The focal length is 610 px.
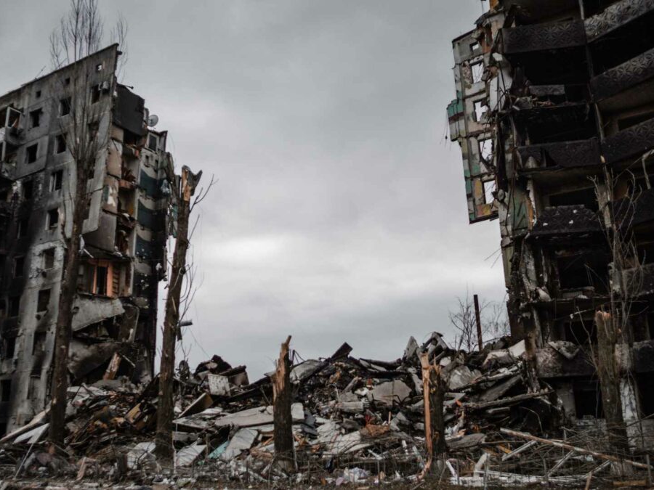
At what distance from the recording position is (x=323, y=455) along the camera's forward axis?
45.1 feet

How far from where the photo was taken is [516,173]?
25414mm

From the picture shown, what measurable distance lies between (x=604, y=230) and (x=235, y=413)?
1514cm

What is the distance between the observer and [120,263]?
3802 cm

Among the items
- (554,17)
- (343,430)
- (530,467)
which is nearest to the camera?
(530,467)

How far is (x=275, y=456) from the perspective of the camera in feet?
39.7

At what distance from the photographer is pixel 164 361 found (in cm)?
1477

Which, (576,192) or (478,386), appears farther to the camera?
(576,192)

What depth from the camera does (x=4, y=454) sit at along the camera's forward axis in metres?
16.2

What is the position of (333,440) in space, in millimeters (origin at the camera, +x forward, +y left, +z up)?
(15826, -178, -5112)

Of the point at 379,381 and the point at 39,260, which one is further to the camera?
the point at 39,260

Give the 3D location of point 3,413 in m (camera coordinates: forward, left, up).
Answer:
(34.85, 18.83, -9.81)

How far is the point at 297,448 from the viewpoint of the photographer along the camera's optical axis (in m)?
15.2

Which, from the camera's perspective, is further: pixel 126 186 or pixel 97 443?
pixel 126 186

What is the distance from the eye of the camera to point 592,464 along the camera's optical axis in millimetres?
12050

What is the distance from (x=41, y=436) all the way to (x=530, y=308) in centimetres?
1821

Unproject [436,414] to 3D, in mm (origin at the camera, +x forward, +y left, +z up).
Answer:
(12457, -2241, -3489)

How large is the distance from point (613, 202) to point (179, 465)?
18.0m

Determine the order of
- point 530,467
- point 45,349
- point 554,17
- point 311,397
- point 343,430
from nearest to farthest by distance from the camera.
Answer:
point 530,467 < point 343,430 < point 311,397 < point 554,17 < point 45,349

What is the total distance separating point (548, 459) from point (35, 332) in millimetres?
32027

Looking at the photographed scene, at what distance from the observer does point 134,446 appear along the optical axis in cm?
1847

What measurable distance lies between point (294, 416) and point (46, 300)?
23417 mm

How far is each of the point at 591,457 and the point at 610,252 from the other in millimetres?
13586
